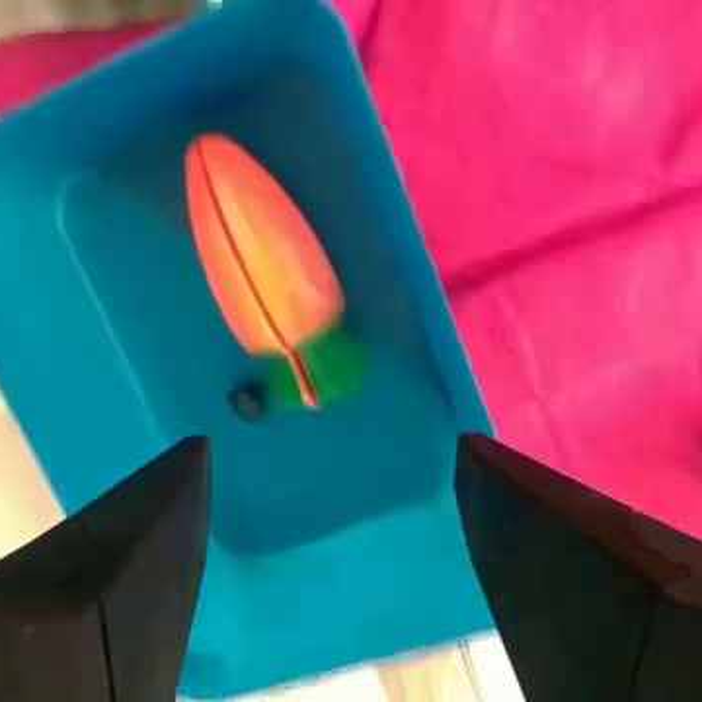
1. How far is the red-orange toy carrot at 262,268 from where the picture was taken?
Approximately 193 millimeters.
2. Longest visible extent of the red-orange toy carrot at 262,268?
Approximately 93 millimeters.
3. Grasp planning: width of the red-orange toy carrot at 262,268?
Approximately 37 millimeters.
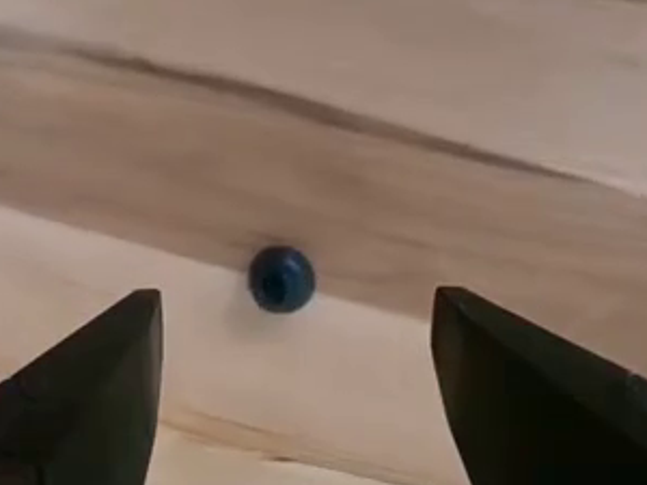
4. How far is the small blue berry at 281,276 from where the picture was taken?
Approximately 156 millimeters.
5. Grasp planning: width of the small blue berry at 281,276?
Approximately 16 millimeters.
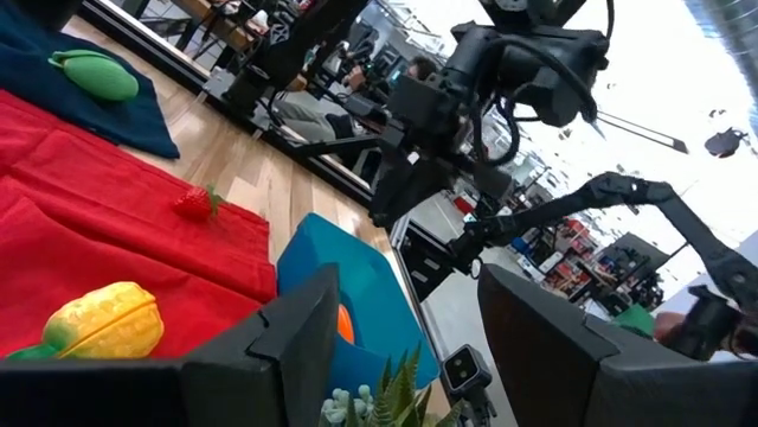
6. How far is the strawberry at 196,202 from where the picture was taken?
Approximately 385 millimeters.
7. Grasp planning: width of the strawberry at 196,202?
Approximately 37 millimeters.
